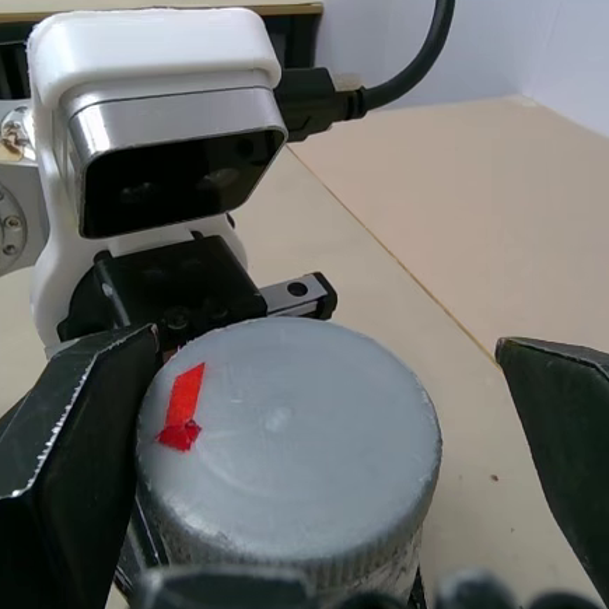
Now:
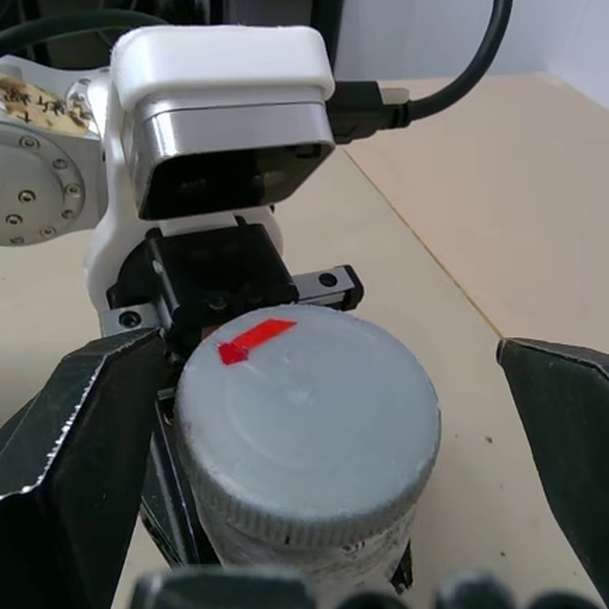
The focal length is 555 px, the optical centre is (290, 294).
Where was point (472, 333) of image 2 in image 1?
[467, 363]
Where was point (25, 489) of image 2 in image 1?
on the gripper
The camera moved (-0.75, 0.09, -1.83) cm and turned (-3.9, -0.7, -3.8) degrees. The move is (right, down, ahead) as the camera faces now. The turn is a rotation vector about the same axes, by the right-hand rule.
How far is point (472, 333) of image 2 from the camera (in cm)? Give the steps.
Same point in image 1: (467, 363)
Lens distortion: small
Without the rotation = (467, 363) rotated by (3.9, 0.7, 3.8) degrees = (470, 337)
Disparity in y = 337 - 333 = 4 px, too small to triangulate
Depth ≈ 38.5 cm
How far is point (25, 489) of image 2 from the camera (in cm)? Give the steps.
Same point in image 1: it moves with the camera, so can't triangulate
Depth ≈ 5.7 cm
